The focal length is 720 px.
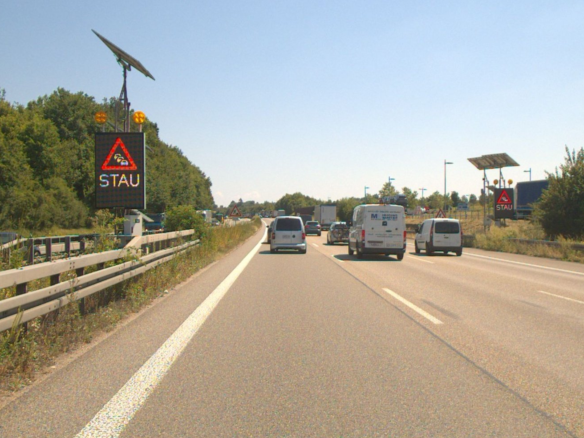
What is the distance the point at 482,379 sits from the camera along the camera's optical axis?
7.34 metres

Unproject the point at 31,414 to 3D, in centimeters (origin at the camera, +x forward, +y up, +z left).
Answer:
(582, -151, 211)

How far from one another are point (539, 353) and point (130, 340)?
526 cm

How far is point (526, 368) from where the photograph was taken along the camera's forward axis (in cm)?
782

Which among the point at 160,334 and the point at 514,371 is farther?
the point at 160,334

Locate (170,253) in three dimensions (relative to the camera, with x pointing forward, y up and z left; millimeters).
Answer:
(20058, -919, 3382)

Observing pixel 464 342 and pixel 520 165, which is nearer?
pixel 464 342

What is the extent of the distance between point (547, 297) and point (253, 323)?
25.5ft

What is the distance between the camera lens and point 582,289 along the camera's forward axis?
17.9m

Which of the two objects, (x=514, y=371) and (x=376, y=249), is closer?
(x=514, y=371)

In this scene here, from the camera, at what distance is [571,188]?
42.8m

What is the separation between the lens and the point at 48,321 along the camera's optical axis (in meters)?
9.13

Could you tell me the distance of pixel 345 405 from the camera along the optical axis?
20.2 feet

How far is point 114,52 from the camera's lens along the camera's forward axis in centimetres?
2014

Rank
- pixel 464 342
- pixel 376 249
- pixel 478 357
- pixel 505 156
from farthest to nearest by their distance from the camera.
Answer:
pixel 505 156 → pixel 376 249 → pixel 464 342 → pixel 478 357

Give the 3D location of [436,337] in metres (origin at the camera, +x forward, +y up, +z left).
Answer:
(10.06, -1.59, -2.03)

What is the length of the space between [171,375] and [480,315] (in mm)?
6823

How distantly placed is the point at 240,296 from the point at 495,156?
39.7 metres

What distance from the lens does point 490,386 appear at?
22.9 feet

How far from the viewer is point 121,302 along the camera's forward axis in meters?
13.7

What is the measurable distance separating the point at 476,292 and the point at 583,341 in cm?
705

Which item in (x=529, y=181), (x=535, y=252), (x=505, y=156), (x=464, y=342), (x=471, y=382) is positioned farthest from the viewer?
(x=529, y=181)

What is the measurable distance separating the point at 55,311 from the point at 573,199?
130 feet
